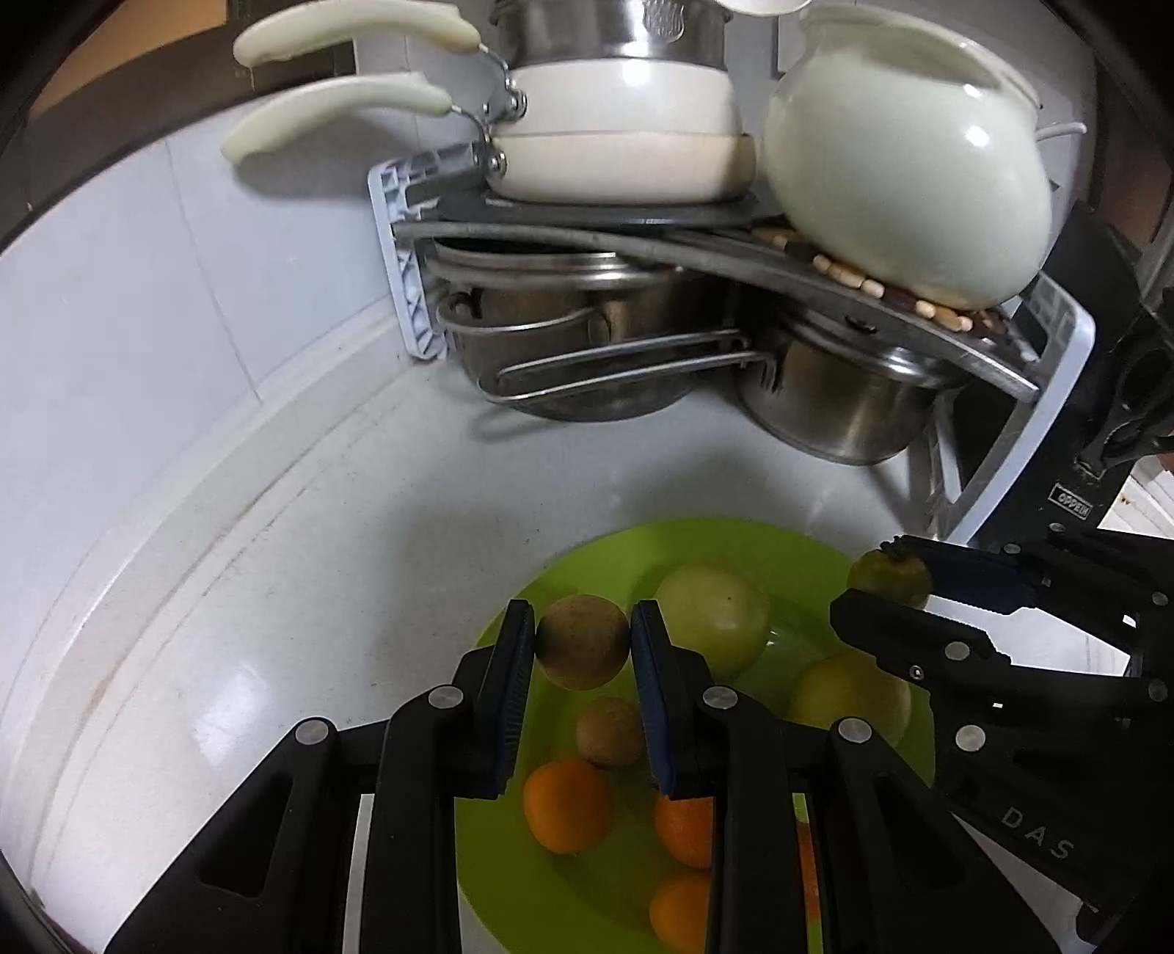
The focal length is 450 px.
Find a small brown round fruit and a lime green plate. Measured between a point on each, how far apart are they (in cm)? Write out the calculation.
Small brown round fruit: pixel (580, 641), depth: about 11.4 cm
Lime green plate: pixel (495, 856), depth: about 12.0 cm
Offset across the image: about 9.4 cm
Depth offset = 12.0 - 11.4 = 0.6 cm
Distance = sqrt(offset across the image^2 + depth offset^2) = sqrt(9.4^2 + 0.6^2) = 9.4 cm
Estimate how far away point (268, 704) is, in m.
0.166
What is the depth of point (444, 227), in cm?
21.9
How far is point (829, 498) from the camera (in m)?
0.244
